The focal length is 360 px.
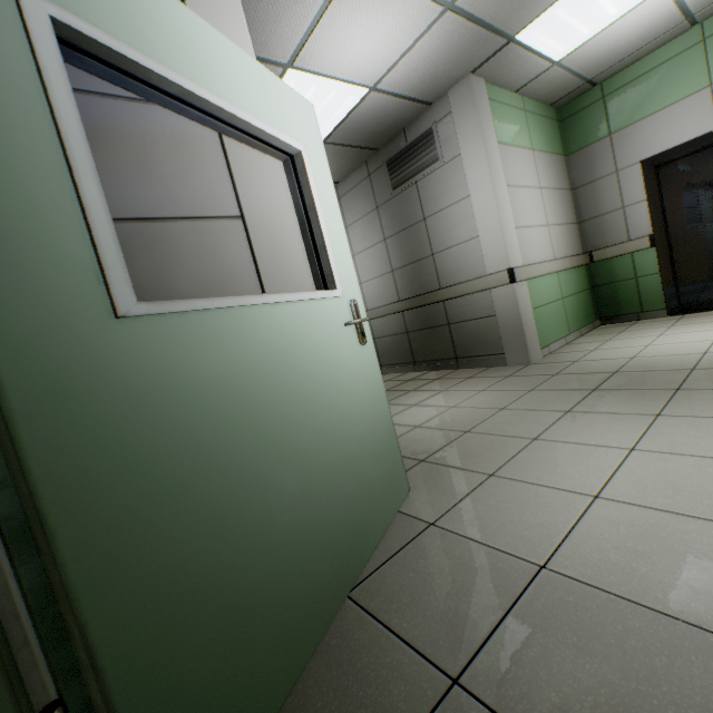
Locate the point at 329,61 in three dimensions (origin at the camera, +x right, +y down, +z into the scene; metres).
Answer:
(-0.24, -2.64, 3.19)

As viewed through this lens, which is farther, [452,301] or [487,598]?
[452,301]

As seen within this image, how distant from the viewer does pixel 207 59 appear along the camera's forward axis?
115 cm

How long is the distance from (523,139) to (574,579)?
5085 millimetres

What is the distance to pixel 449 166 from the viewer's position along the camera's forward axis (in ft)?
14.3

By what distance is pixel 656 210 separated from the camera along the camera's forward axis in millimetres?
4707

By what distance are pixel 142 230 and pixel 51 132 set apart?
802 mm

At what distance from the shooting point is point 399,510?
1.81 metres

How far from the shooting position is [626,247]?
198 inches

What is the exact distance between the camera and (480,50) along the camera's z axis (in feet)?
11.7

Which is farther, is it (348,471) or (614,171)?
(614,171)

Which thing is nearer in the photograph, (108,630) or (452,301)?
(108,630)

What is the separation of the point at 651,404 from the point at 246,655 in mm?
2604

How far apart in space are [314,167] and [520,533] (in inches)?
70.9

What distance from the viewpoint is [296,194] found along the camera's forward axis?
5.22ft

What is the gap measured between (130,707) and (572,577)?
122cm

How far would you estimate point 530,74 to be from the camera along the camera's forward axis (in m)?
4.19

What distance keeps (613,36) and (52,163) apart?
18.3ft

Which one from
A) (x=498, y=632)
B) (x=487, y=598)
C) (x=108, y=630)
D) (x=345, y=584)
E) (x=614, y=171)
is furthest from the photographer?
(x=614, y=171)

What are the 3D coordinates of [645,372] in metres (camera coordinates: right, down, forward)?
(2.36, 0.13, 2.90)

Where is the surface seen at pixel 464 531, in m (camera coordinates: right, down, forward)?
(0.46, 0.75, 1.52)

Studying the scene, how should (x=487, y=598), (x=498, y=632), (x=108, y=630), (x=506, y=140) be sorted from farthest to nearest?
(x=506, y=140) → (x=487, y=598) → (x=498, y=632) → (x=108, y=630)

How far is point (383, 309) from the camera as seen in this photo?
19.1 feet
